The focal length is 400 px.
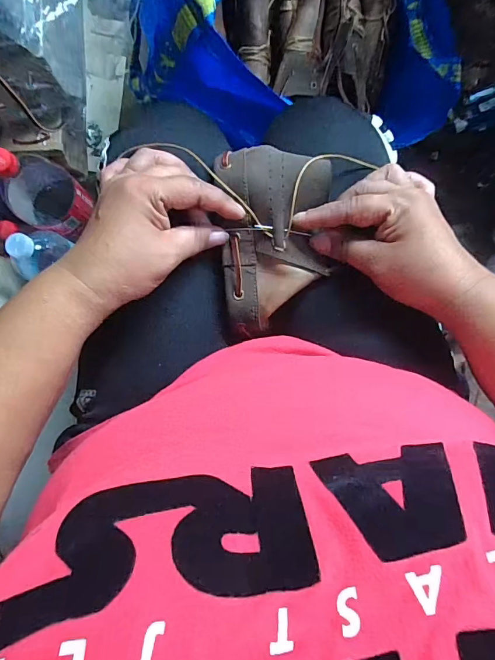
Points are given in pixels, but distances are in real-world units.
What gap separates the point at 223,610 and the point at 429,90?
626 millimetres

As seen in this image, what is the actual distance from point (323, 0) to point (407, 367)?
539 mm

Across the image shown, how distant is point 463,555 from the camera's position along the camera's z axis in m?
0.129

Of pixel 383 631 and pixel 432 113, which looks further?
pixel 432 113

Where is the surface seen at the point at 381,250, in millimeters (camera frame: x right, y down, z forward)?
(95, -56, 285)

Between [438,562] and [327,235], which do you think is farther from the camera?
[327,235]

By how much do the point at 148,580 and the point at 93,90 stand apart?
87.4 centimetres

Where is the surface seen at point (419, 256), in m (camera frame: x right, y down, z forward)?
(0.117, -0.050, 0.272)

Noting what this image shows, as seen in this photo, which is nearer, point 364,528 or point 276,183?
point 364,528

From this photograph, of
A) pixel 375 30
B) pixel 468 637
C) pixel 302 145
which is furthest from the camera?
pixel 375 30

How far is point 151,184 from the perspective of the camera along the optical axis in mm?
260

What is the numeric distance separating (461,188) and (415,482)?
77.9 cm

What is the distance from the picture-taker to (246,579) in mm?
137

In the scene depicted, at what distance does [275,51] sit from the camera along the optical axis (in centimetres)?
61.3

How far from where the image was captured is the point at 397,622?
0.124 metres

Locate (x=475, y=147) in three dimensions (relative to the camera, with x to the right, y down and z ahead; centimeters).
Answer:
(41.8, -33.5, 73.6)

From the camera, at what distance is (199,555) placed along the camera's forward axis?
141 mm

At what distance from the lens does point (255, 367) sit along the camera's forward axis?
28.5 cm

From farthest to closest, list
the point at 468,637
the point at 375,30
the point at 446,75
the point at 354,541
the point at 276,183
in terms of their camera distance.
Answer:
the point at 375,30
the point at 446,75
the point at 276,183
the point at 354,541
the point at 468,637

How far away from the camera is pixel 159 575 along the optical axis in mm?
133

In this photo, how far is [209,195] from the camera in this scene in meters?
0.282

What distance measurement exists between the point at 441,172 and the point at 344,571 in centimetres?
83.7

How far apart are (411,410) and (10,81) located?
21.97 inches
